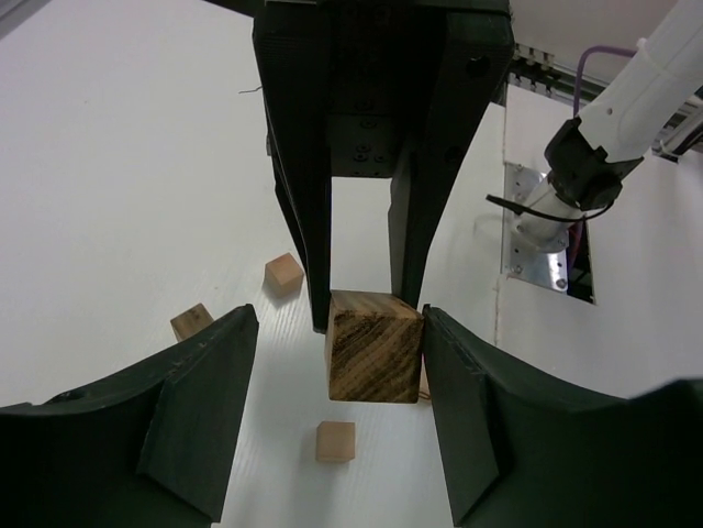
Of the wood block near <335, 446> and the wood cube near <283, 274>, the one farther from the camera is the wood cube.
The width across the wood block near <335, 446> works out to 3.3 centimeters.
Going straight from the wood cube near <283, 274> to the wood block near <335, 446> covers 17.0 centimeters.
